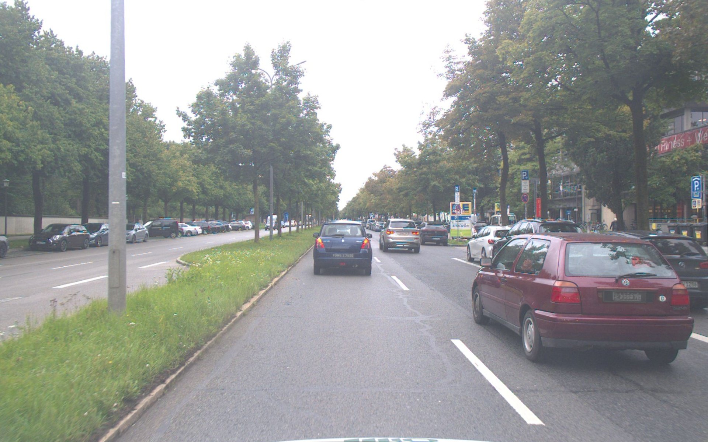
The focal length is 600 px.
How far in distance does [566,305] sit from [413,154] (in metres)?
45.9

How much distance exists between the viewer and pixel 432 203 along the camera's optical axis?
5214 centimetres

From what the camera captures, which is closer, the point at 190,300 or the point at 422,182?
the point at 190,300

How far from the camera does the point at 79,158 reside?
33.9m

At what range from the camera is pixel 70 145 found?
35.6 metres

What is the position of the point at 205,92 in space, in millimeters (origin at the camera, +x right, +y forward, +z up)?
(-6937, 26768, 5368)

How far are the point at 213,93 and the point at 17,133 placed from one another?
9.05 meters

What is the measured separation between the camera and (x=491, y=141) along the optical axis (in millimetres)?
30635

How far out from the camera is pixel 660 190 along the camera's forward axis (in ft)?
167

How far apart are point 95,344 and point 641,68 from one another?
14.6m

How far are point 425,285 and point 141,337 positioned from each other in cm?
939

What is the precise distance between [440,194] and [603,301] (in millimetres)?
47831

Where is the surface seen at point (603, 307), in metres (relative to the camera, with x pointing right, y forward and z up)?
(2.27, 5.56, -0.80)

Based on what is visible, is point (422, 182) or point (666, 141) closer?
point (422, 182)

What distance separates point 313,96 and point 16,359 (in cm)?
2459

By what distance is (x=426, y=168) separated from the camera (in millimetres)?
51366

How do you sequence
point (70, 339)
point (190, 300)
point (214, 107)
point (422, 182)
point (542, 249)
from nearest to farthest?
point (70, 339) → point (542, 249) → point (190, 300) → point (214, 107) → point (422, 182)

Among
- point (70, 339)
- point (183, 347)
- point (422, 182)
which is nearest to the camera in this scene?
point (70, 339)

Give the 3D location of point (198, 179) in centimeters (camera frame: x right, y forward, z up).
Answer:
(-2119, 7828, 469)

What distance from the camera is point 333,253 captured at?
628 inches

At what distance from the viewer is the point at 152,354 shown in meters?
5.38

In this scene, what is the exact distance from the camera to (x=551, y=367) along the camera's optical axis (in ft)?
19.5

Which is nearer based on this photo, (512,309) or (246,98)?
(512,309)
